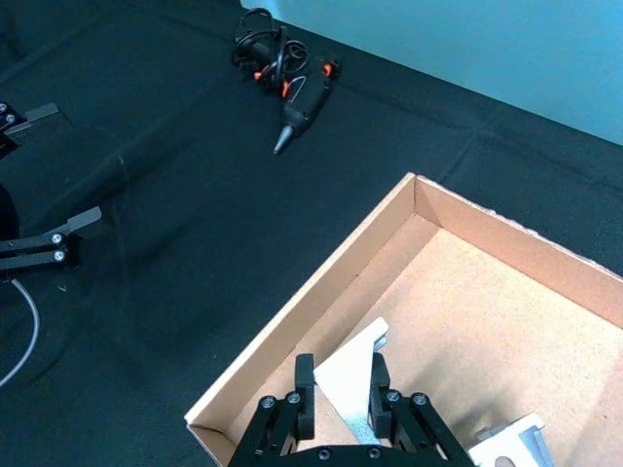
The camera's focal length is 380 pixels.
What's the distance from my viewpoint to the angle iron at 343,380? Around 14.8 cm.
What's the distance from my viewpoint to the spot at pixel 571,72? Around 28.1 cm.
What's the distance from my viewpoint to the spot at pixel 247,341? Around 25.8 cm.
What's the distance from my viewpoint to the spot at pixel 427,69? Around 36.6 cm.
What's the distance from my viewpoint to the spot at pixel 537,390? Around 20.9 cm.
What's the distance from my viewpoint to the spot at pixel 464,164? Around 30.0 cm.
